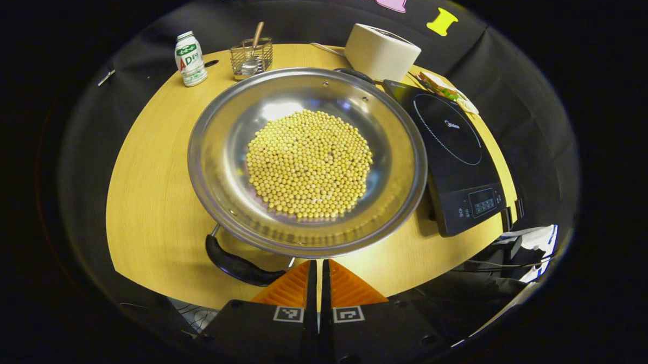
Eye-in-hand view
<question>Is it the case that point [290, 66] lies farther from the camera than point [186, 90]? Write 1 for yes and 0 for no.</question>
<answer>1</answer>
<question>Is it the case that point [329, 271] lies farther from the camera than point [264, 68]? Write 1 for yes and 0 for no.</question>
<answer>0</answer>
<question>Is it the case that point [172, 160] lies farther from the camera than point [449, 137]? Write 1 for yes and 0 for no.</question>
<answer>0</answer>
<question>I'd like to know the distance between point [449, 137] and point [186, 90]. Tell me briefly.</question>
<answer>56.0 centimeters</answer>
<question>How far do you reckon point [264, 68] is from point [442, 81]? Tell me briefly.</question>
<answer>About 56.0 centimeters, straight-line.</answer>
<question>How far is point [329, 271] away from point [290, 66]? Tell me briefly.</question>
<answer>roughly 46.2 centimeters</answer>
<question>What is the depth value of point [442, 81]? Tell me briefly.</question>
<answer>The depth is 39.2 centimeters.</answer>
